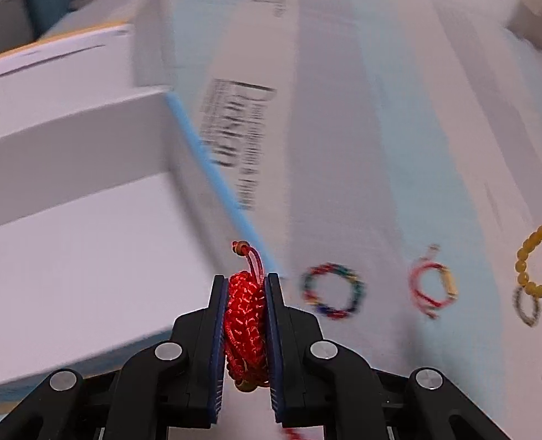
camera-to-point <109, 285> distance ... 319 mm
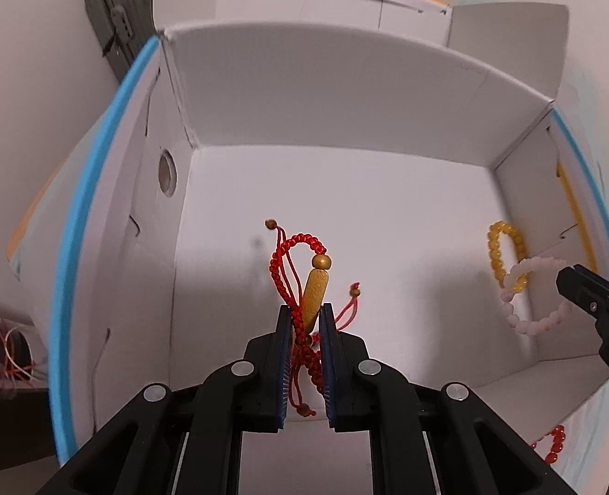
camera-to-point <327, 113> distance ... 211 mm
